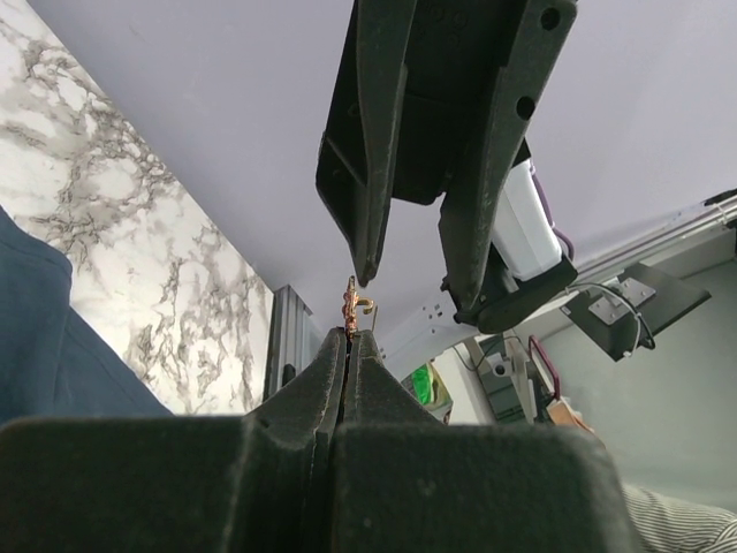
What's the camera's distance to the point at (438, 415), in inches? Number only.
43.1
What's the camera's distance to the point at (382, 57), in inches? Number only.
6.4
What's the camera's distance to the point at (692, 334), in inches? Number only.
103.8
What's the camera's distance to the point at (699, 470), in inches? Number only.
88.1
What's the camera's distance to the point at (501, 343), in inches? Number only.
44.8
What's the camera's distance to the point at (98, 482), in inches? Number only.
1.2
